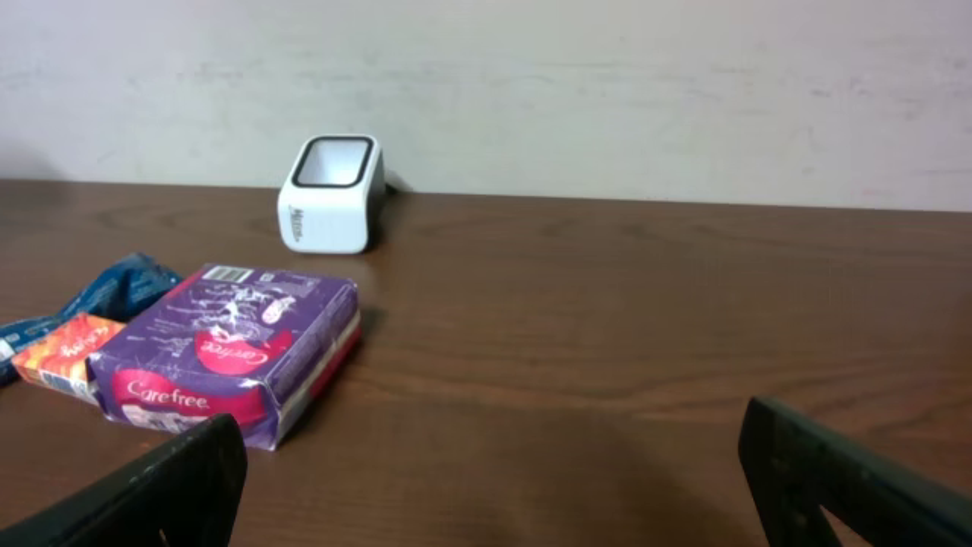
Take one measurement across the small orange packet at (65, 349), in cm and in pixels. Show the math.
Real span ~ 5.0 cm
Edge pixels: (52, 388), (77, 315)
Span in pixels = sqrt((77 - 52)**2 + (388 - 315)**2) = 77 px
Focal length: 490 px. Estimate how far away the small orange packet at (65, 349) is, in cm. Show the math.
Distance = focal length * real span / span in pixels = 490 * 5.0 / 77 = 31.8 cm
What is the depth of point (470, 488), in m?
0.27
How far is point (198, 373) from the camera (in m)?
0.27
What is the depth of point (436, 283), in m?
0.45
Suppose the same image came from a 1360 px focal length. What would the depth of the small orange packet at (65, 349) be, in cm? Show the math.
Distance = focal length * real span / span in pixels = 1360 * 5.0 / 77 = 88.3 cm
